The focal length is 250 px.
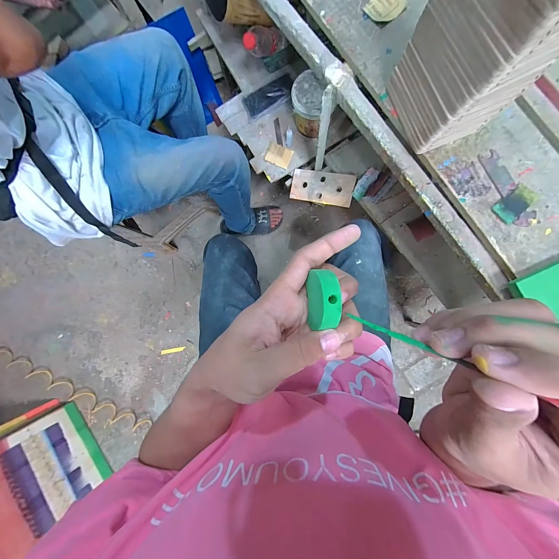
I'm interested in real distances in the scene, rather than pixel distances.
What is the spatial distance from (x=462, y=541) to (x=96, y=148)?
30.97 inches

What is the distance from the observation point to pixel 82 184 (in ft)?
1.70

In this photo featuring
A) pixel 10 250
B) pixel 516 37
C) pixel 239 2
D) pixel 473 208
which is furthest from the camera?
pixel 10 250

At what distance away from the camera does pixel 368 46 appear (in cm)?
46.9

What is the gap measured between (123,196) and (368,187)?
2.084 ft

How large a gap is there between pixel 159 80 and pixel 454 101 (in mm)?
669

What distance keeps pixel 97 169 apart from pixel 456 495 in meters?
0.74

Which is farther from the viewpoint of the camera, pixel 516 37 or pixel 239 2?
pixel 239 2

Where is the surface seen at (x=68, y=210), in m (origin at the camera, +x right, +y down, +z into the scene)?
(-0.436, -0.142, 0.523)

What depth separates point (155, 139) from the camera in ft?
2.00

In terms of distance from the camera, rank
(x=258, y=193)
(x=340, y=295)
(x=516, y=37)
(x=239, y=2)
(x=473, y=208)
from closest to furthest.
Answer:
1. (x=340, y=295)
2. (x=516, y=37)
3. (x=473, y=208)
4. (x=239, y=2)
5. (x=258, y=193)

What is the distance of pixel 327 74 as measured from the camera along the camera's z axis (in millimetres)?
488

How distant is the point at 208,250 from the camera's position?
62.2 cm

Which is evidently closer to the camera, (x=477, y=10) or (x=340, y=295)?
(x=340, y=295)

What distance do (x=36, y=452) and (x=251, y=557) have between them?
1.39 m

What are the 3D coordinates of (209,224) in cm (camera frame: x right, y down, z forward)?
(-31.9, -25.3, 116.5)

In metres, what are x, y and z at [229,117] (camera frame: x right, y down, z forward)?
(-0.163, -0.529, 0.831)

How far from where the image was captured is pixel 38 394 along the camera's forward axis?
121.7 centimetres

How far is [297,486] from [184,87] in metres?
0.90

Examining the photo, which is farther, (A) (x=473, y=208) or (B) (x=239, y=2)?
(B) (x=239, y=2)

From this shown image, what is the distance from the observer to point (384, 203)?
2.426ft

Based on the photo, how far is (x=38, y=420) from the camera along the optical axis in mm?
1074

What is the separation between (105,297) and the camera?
121.8cm
